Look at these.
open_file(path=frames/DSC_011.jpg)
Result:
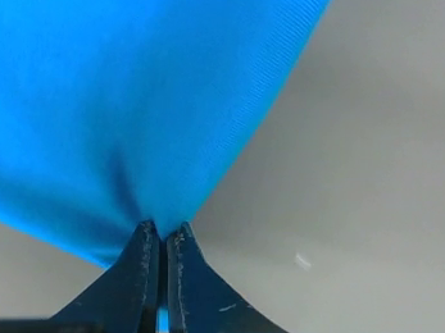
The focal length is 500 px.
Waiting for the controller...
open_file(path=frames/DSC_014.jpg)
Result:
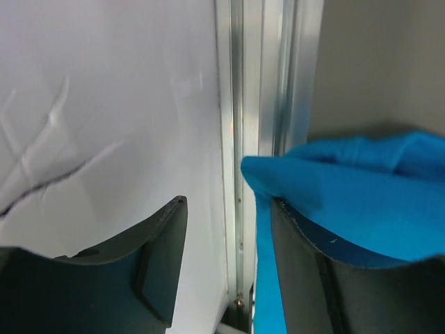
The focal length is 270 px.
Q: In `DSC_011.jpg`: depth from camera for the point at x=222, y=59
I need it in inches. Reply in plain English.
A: In camera coordinates, the point at x=222, y=59 has a depth of 5.0 inches.
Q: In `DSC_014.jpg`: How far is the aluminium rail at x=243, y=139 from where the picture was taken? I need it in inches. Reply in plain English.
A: The camera's distance to the aluminium rail at x=243, y=139 comes out to 7.6 inches.
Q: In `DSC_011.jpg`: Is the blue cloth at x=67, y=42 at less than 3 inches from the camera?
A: nope
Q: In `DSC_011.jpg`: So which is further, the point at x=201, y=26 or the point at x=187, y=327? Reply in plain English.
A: Between the point at x=201, y=26 and the point at x=187, y=327, the object deeper in the scene is the point at x=201, y=26.
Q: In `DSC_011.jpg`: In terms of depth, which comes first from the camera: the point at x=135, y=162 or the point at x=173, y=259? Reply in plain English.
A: From the camera's viewpoint, the closer of the point at x=135, y=162 and the point at x=173, y=259 is the point at x=173, y=259.
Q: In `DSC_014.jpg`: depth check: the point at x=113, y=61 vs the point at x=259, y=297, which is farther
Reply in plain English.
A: Comparing the point at x=113, y=61 with the point at x=259, y=297, the object at greater depth is the point at x=259, y=297.
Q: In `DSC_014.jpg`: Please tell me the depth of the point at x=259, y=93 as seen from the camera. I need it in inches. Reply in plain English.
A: The point at x=259, y=93 is at a depth of 6.5 inches.
